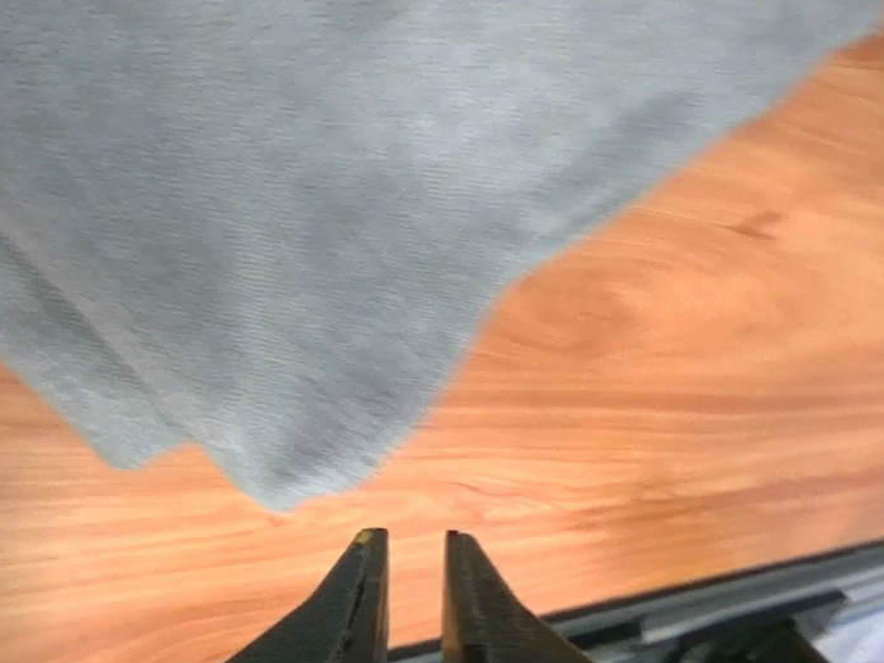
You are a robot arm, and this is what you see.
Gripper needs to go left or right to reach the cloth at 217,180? Left
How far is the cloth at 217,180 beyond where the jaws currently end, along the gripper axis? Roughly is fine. Roughly 8 centimeters
